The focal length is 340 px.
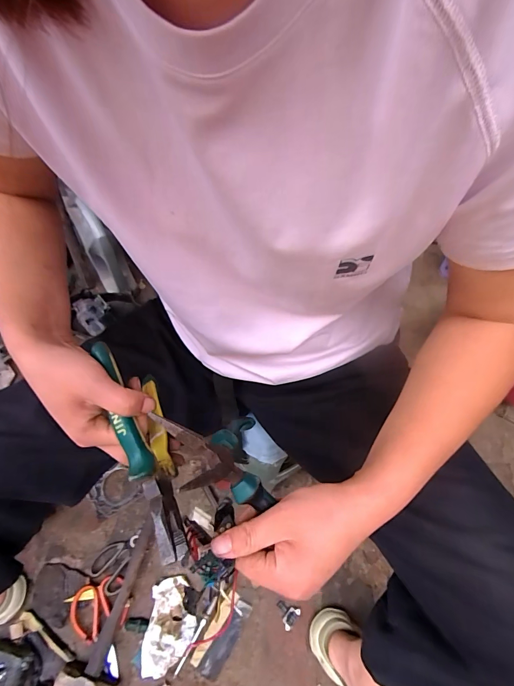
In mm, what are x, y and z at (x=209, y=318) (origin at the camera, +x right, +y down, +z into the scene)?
(-47, -23, 331)

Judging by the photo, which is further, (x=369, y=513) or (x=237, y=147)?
(x=369, y=513)

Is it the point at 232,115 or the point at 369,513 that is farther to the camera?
the point at 369,513

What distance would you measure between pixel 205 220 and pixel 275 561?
254mm

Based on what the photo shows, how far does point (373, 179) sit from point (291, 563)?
246 mm

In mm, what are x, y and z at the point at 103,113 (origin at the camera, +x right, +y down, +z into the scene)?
(-90, -134, 206)

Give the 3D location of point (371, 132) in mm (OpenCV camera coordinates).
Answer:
(55, -100, 167)

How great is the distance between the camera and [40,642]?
61.9 centimetres

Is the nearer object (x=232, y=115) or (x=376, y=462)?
(x=232, y=115)

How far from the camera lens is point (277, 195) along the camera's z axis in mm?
196

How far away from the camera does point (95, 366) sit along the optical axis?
10.70 inches

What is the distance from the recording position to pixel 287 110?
0.165 metres

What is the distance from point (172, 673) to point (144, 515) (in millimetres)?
284

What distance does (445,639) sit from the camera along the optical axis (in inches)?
12.87

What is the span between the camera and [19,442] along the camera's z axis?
405 mm

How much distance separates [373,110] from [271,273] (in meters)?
0.128

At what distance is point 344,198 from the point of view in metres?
0.193

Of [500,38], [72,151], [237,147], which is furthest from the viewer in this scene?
[72,151]

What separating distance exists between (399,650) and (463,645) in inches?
6.88

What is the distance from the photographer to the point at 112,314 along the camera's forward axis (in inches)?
39.53

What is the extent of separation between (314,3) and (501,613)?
0.432m

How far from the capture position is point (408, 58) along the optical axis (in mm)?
150

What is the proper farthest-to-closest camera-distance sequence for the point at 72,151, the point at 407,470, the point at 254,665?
the point at 254,665, the point at 407,470, the point at 72,151
